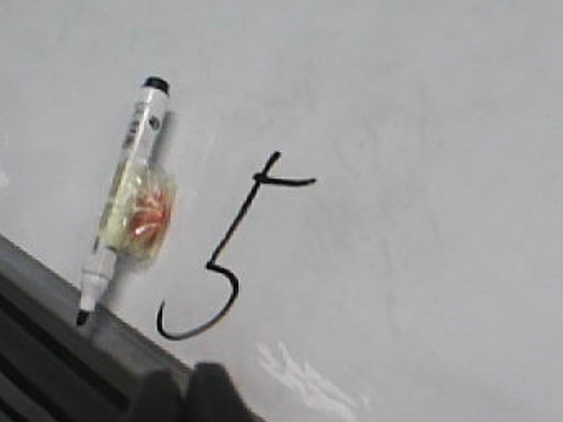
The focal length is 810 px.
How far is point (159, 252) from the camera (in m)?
0.395
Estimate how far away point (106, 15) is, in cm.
49.3
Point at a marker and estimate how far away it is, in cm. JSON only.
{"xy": [144, 126], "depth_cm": 39.7}
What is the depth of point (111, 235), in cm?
38.6
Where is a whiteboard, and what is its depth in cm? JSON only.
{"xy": [457, 20], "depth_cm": 33.4}
